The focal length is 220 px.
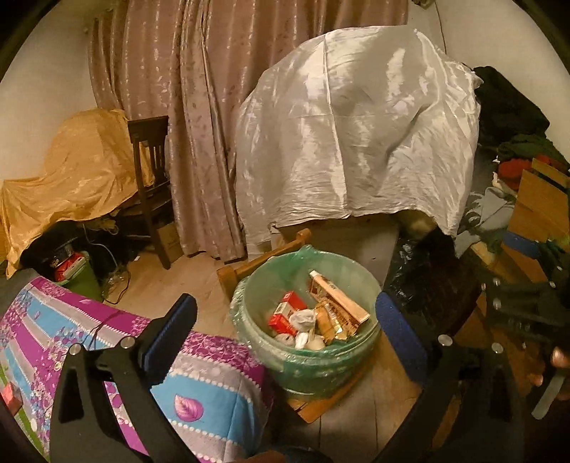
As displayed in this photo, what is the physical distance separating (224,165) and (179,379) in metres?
1.112

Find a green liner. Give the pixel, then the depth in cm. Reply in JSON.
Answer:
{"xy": [311, 254], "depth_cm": 45.9}

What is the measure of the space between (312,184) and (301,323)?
0.347 metres

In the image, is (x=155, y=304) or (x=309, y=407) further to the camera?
(x=155, y=304)

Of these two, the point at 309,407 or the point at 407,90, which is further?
the point at 407,90

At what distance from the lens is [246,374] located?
0.283 metres

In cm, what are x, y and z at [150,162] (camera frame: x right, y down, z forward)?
(-81.5, -43.5, 106.8)

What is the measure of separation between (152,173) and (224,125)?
1.719 ft

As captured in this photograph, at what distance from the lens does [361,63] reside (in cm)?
50.1

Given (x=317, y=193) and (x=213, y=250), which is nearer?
(x=317, y=193)

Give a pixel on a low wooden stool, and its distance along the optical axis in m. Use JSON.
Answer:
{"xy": [322, 404], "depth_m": 0.385}

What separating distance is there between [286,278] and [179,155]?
3.517ft

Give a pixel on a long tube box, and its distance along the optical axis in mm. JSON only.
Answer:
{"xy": [338, 296], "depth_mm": 408}

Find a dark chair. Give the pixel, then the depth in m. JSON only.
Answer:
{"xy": [150, 185], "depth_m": 1.132}

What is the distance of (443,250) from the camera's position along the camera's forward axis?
0.707m

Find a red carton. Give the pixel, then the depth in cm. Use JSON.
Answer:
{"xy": [287, 313], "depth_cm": 41.1}

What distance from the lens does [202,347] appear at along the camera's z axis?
294 millimetres

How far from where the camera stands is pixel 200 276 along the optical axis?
1.240 m

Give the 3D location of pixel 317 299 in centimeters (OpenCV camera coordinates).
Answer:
(6.7, 14.2, 46.2)

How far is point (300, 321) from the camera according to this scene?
1.252 ft

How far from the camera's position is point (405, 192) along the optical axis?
25.07 inches

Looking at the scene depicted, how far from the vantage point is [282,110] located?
0.594 meters
